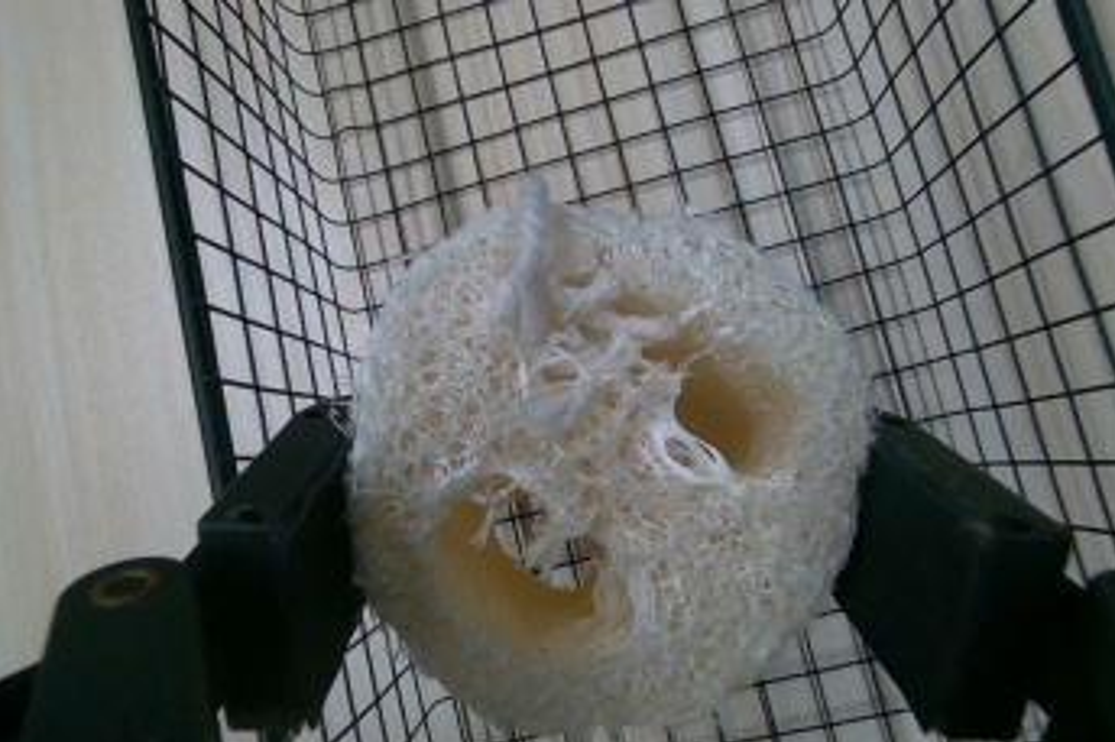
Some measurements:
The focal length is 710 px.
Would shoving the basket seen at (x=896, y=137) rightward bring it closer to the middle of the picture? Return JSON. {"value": "no"}
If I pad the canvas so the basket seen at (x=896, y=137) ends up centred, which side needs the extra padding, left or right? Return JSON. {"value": "right"}
